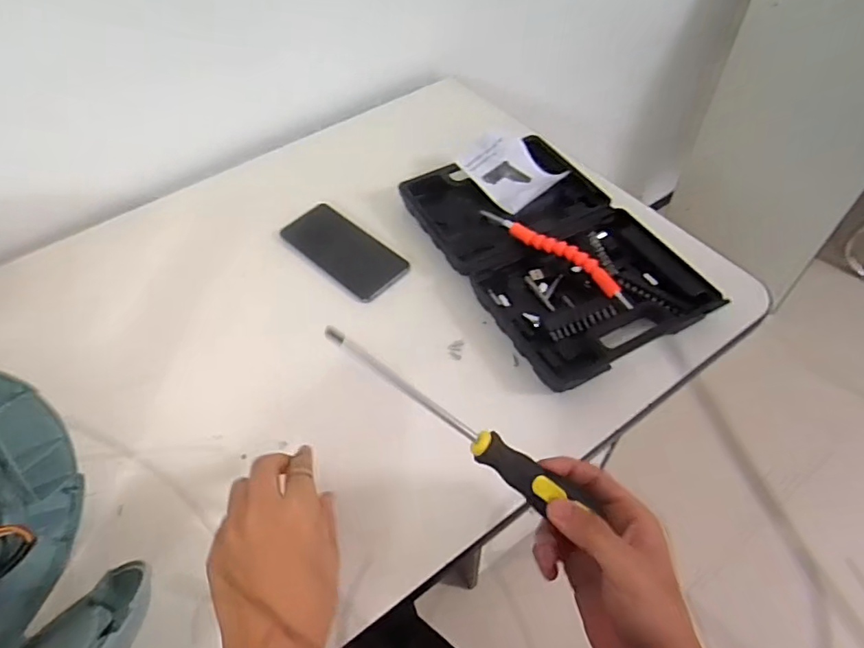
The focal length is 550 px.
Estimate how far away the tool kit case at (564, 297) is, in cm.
63.2
